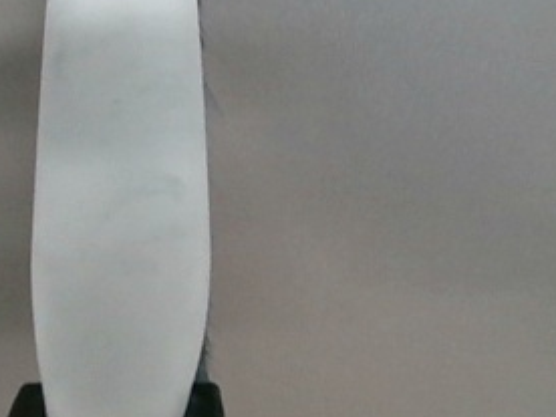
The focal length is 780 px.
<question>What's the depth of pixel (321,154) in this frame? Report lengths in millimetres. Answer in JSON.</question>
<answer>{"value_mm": 289}</answer>
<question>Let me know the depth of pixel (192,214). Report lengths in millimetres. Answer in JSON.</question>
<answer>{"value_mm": 134}</answer>
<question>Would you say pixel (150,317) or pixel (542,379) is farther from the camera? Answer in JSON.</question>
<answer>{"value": "pixel (542,379)"}</answer>
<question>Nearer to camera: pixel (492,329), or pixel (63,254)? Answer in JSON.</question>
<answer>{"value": "pixel (63,254)"}</answer>
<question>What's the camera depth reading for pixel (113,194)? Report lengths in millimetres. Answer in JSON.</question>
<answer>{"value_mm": 132}</answer>
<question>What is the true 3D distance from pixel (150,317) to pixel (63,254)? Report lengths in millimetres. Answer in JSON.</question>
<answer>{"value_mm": 18}</answer>
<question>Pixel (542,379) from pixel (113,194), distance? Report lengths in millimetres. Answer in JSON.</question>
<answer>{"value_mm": 242}</answer>
